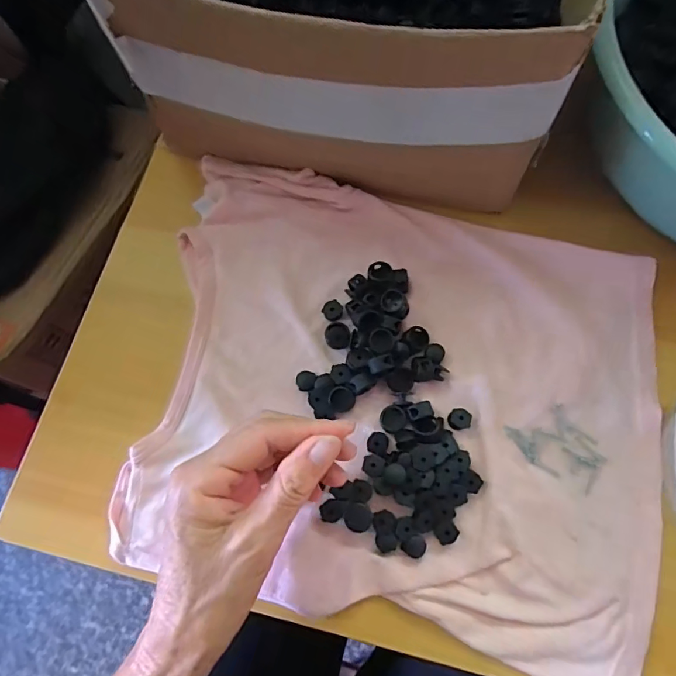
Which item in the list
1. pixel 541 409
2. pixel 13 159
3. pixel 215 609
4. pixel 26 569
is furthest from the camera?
pixel 26 569

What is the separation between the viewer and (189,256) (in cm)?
33.3

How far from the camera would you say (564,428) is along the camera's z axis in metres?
0.301

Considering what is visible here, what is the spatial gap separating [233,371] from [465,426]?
0.516ft

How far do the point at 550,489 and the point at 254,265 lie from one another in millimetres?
248

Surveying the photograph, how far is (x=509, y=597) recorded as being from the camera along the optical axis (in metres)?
0.272

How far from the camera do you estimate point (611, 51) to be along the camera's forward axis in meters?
0.270

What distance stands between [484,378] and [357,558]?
0.453ft

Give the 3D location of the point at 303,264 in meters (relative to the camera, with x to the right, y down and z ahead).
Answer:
(-0.025, -0.054, 0.334)

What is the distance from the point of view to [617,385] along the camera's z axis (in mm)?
309

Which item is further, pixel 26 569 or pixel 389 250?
pixel 26 569

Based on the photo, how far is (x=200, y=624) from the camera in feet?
0.660

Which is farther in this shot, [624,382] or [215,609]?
[624,382]

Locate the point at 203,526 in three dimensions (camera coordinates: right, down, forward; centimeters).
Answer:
(-6.1, 8.5, 20.8)

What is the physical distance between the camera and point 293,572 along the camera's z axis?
0.884 ft

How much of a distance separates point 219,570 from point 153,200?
0.274m

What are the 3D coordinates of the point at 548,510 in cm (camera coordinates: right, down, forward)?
(13.0, 10.7, 28.5)

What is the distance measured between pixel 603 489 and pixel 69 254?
0.456 meters

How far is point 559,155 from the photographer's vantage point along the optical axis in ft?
1.139

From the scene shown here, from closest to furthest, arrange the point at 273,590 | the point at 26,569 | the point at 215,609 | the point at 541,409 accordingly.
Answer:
the point at 215,609 → the point at 273,590 → the point at 541,409 → the point at 26,569

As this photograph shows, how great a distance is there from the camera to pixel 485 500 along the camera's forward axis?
283mm

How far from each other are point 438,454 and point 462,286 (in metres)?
0.118

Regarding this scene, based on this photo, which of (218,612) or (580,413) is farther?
(580,413)
